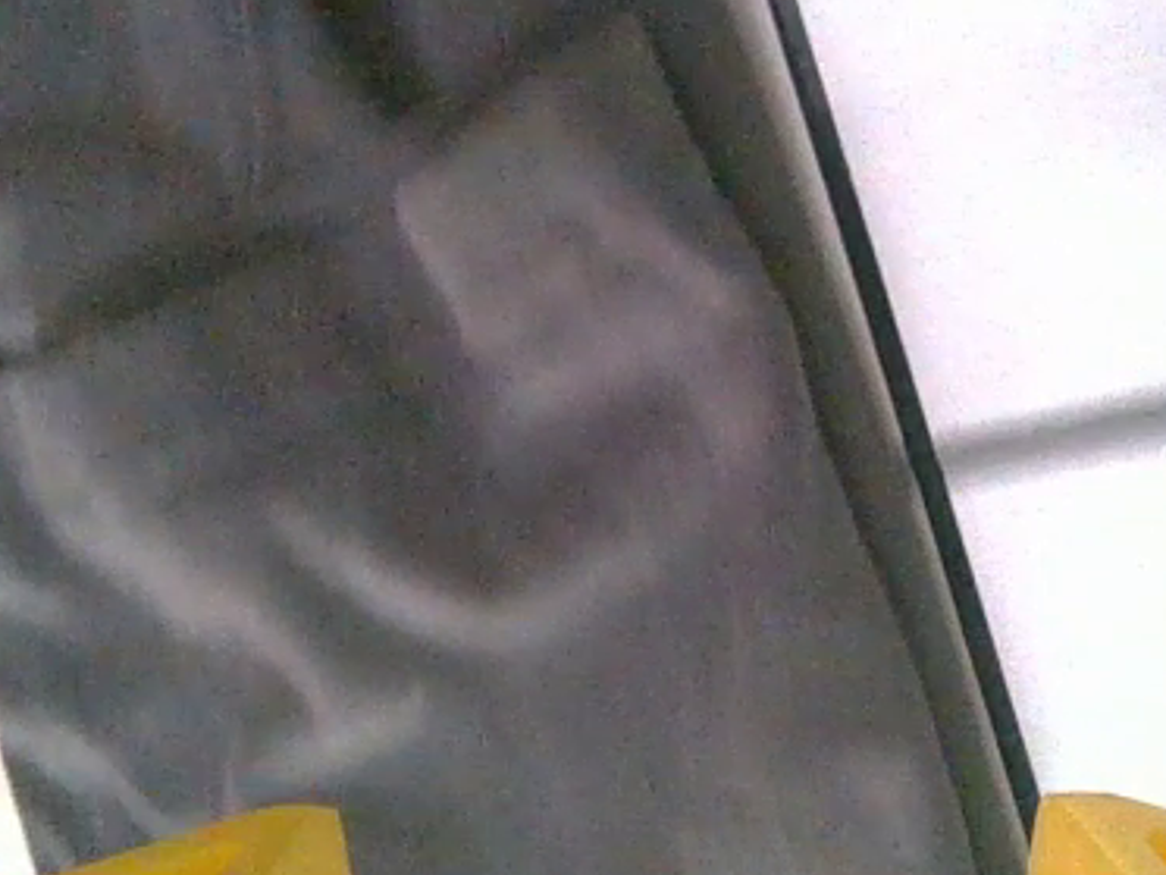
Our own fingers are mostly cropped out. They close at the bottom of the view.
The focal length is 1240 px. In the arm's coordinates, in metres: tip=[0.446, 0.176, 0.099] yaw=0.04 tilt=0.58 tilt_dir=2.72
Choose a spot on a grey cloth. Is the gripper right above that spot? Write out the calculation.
Grey cloth: pixel (233, 48)
Going straight down, the gripper lands at: (1004, 545)
Error right in the picture ≈ -0.123 m
Error up in the picture ≈ 0.069 m
Picture right, in the arm's axes = (cos(yaw), sin(yaw)) = (cos(0.04), sin(0.04)) = (0.999, 0.040)
Picture up, in the arm's axes = (-sin(yaw), cos(yaw)) = (-0.040, 0.999)
Move = error right × picture right + error up × picture up = -0.123 × (0.999, 0.040) + 0.069 × (-0.040, 0.999) = (-0.126, 0.064) m
New position = tip + move = (0.446, 0.176) + (-0.126, 0.064) = (0.320, 0.240) m
Length of the move = √((-0.126)² + 0.064²) = 0.141 m
Lined up (within 0.02 m)? 0.141 ≥ 0.02, so no
